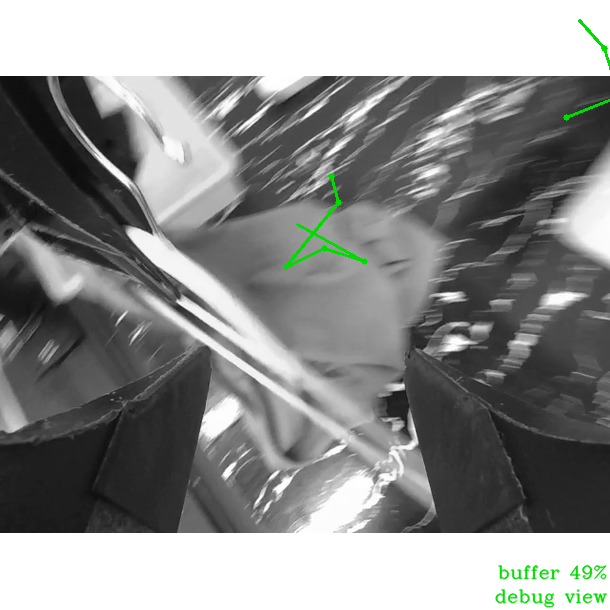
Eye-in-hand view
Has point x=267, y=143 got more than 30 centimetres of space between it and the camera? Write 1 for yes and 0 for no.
1
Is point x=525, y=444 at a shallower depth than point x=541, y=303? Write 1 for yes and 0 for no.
1
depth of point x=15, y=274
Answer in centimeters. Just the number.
48.5
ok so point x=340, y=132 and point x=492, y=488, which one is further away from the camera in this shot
point x=340, y=132
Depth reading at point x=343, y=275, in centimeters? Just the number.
36.6
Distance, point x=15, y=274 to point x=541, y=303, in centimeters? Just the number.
62.8
